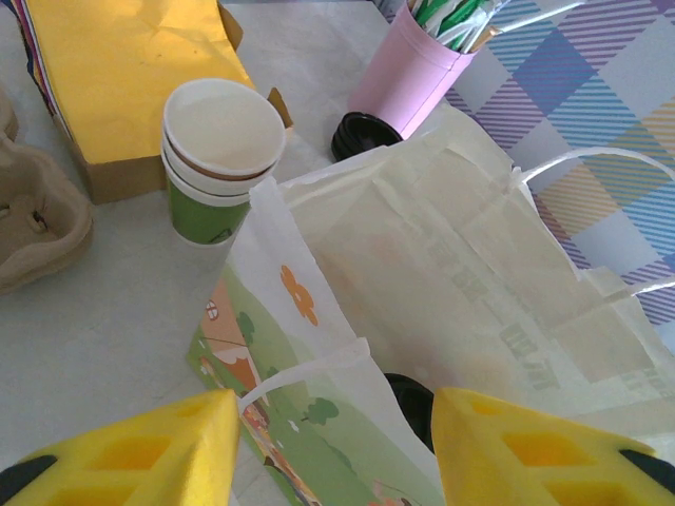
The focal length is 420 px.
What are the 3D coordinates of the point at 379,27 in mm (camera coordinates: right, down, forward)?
(82, -389, 705)

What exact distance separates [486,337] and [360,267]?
103mm

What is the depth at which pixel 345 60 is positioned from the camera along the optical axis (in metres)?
0.628

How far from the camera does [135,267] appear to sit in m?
0.371

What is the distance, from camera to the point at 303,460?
25.1cm

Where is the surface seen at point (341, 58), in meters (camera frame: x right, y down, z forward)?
(0.015, -0.297, 0.625)

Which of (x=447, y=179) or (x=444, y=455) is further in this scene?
(x=447, y=179)

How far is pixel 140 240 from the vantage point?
0.384m

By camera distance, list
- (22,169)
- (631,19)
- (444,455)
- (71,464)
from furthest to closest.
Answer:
1. (631,19)
2. (22,169)
3. (444,455)
4. (71,464)

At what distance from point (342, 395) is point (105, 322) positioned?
260 mm

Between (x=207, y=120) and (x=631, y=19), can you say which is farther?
(x=631, y=19)

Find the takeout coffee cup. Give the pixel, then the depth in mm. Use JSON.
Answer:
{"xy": [223, 158], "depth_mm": 288}

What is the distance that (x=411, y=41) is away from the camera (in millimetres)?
460

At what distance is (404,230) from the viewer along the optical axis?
0.896 feet

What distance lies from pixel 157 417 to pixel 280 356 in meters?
0.123

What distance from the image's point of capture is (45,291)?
335mm

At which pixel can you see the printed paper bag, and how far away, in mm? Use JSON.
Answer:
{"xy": [422, 306], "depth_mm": 294}

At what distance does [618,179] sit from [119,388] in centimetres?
67.5

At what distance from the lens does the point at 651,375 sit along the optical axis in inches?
7.99
